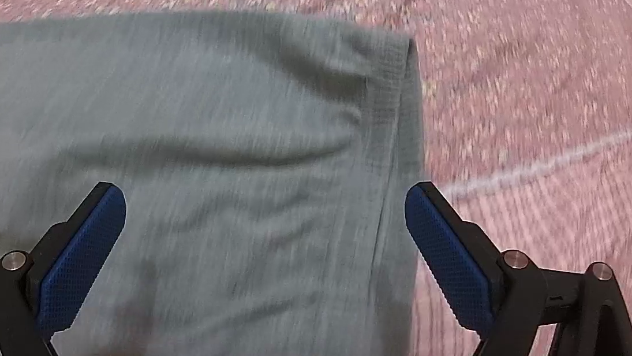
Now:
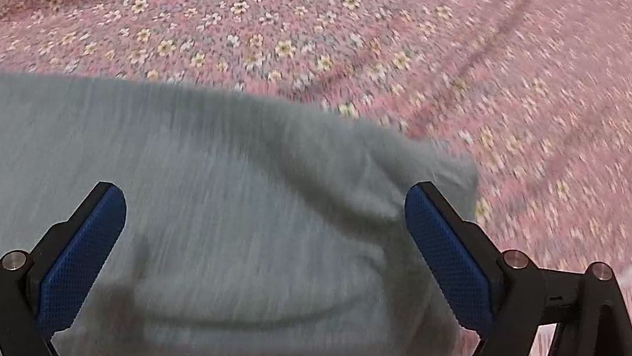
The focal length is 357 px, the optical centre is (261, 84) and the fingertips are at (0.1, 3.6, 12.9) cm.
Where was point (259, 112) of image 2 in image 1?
[263, 20]
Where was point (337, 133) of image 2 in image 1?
[316, 23]
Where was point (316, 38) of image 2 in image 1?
out of view
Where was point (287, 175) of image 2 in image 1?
[284, 59]
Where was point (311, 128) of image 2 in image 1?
[299, 22]
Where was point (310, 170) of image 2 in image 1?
[301, 51]
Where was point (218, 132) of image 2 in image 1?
[233, 37]
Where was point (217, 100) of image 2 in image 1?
[233, 16]
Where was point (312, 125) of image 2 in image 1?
[300, 21]
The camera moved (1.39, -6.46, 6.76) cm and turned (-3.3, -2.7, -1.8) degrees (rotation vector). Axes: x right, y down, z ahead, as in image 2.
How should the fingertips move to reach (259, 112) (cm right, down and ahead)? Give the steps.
In image 1: (263, 20)
Lens distortion: small
With the camera's turn undone = (263, 20) rotated by (3.3, 2.7, 1.8) degrees = (282, -1)
Parallax in y = -1 - 112 = -113 px
Pixels from centre = -1 - 84 = -85 px
Depth = (focal length · move down - pixels from centre · move ahead) / parallax = (357 · (-6.46) - (-85) · 6.76) / (-113) = (-2306.22 - (-574.6)) / (-113) = -1731.62 / (-113) = 15.3 cm
Right of the camera = (x - centre x) · depth / focal length = (259 - 261) · 15.3 / 357 = -0.1 cm
Down from the camera = (y - centre y) · depth / focal length = (112 - 84) · 15.3 / 357 = 1.2 cm
Offset = (right, down, depth) - fingertips = (-0.1, 1.2, 15.3) - (0.1, 3.6, 12.9) = (-0.2, -2.4, 2.4) cm
Between the fingers? no
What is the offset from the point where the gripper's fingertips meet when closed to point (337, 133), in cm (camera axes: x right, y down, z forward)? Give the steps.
In image 1: (316, 23)
Lens distortion: small
With the camera's turn undone = (316, 23) rotated by (3.3, 2.7, 1.8) degrees = (336, 3)
Parallax in y = 3 - 133 = -130 px
Pixels from centre = 3 - 84 = -81 px
Depth = (focal length · move down - pixels from centre · move ahead) / parallax = (357 · (-6.46) - (-81) · 6.76) / (-130) = (-2306.22 - (-547.56)) / (-130) = -1758.66 / (-130) = 13.5 cm
Right of the camera = (x - centre x) · depth / focal length = (337 - 261) · 13.5 / 357 = 2.9 cm
Down from the camera = (y - centre y) · depth / focal length = (133 - 84) · 13.5 / 357 = 1.9 cm
Offset = (right, down, depth) - fingertips = (2.9, 1.9, 13.5) - (0.1, 3.6, 12.9) = (2.8, -1.7, 0.6) cm
Between the fingers? maybe
